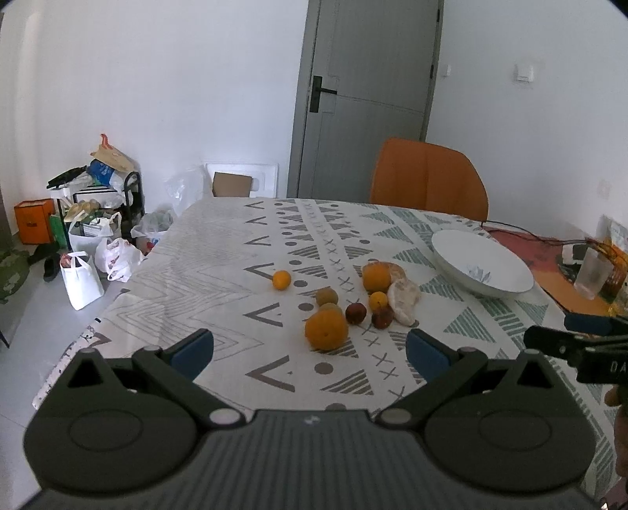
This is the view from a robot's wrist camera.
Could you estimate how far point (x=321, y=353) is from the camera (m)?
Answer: 0.29 metres
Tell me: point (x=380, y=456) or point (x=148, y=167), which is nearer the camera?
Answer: Point (x=380, y=456)
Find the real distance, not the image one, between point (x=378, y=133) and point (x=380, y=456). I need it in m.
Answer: 1.96 metres
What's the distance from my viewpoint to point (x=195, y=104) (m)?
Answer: 1.51 metres
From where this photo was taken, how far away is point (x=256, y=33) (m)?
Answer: 1.32 metres
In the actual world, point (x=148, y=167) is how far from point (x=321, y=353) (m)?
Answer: 1.90 metres
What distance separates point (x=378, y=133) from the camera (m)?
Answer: 1.74 metres
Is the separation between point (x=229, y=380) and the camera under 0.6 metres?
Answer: Yes
